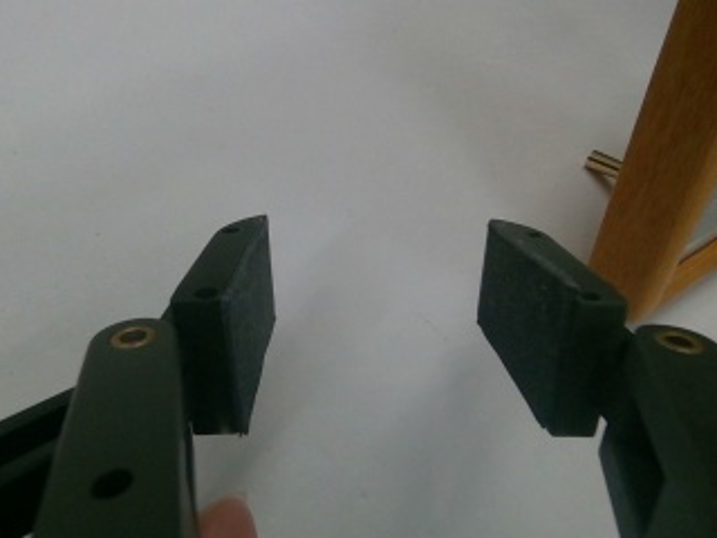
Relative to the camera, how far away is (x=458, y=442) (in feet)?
0.438

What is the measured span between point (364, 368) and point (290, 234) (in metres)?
0.049

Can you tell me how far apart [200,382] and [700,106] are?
5.06 inches

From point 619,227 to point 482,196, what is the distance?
0.169 feet

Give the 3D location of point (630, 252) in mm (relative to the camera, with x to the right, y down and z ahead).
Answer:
(81, -5, 146)

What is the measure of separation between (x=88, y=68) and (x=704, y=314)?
24.0 cm

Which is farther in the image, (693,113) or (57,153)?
(57,153)

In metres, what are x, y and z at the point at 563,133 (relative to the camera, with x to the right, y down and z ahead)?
(0.090, -0.060, 0.216)

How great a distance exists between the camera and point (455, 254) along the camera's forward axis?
6.57 inches

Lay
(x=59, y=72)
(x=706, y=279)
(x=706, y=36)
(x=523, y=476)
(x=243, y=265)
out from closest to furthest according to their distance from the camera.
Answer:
(x=243, y=265) < (x=706, y=36) < (x=523, y=476) < (x=59, y=72) < (x=706, y=279)

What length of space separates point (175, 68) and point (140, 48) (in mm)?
17

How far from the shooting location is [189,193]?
0.154 metres

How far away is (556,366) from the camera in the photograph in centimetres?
8.3

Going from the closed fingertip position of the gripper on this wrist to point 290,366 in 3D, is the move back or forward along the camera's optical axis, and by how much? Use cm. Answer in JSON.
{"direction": "forward", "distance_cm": 2.5}

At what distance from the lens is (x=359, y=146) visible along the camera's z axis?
0.182 meters

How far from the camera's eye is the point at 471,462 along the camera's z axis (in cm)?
13.1

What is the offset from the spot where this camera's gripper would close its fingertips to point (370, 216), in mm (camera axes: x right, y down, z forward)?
(2, -13, 59)

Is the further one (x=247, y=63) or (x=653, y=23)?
(x=653, y=23)

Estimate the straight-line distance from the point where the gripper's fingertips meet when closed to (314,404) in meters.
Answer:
0.048

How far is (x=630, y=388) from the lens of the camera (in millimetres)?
73

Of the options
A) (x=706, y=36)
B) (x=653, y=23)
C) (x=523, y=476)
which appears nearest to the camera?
(x=706, y=36)

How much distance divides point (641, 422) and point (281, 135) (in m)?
0.144

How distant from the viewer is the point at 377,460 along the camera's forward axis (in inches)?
4.95

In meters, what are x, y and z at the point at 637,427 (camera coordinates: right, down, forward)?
(0.041, 0.023, 0.072)

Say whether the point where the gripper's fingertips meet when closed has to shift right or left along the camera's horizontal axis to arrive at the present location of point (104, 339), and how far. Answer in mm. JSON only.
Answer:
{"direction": "left", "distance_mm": 40}

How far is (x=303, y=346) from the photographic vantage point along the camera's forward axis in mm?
137

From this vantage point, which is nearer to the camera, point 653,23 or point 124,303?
point 124,303
